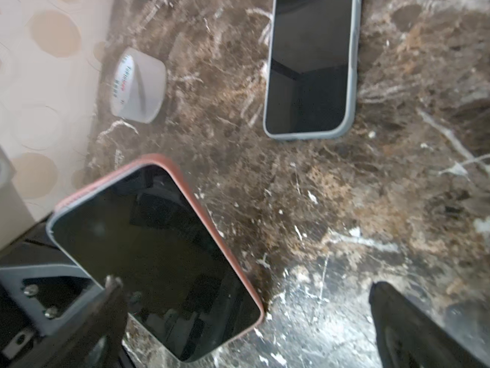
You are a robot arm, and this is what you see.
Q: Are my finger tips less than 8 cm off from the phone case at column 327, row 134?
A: nope
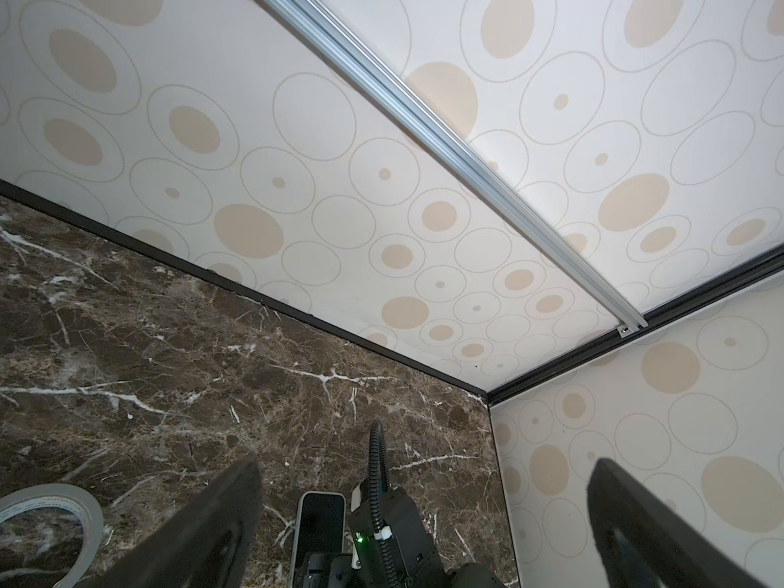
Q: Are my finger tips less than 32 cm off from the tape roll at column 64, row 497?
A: nope
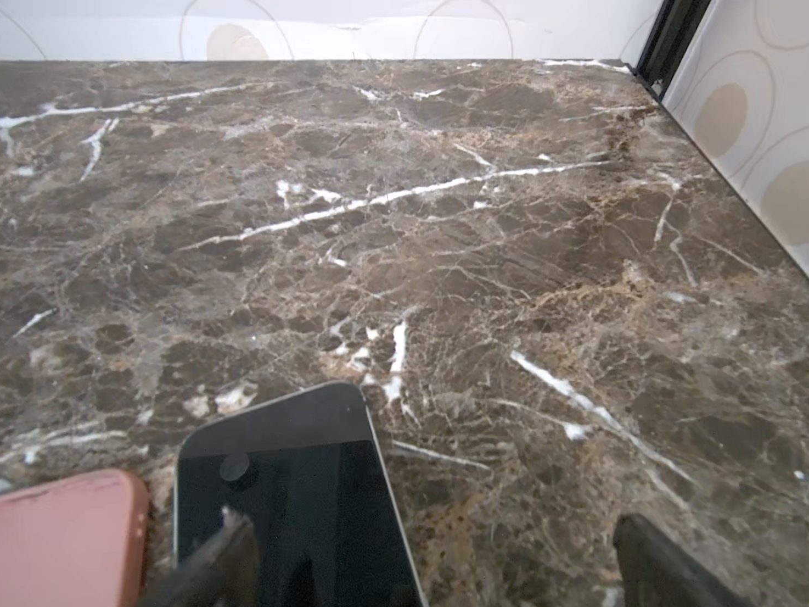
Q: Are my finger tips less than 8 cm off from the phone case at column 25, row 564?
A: nope
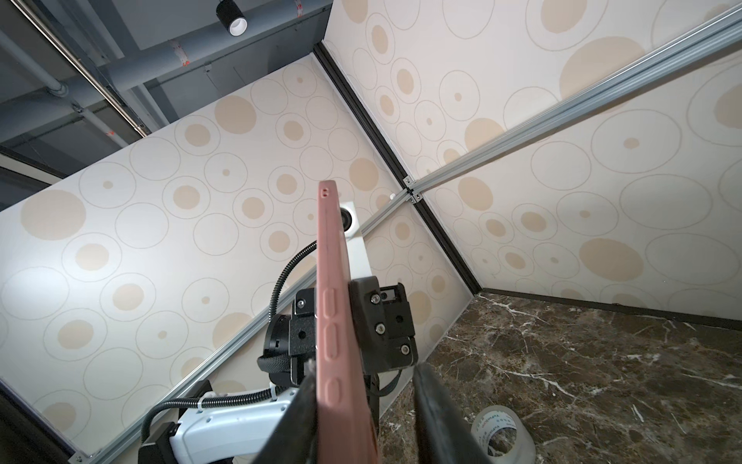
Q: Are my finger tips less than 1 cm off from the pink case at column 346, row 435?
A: nope
